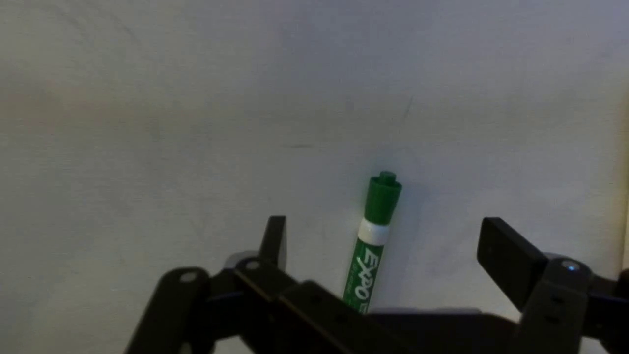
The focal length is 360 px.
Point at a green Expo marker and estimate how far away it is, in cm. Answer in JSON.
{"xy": [385, 188], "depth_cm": 19.5}
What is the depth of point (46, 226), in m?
0.198
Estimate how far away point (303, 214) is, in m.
0.213
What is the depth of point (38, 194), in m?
0.192
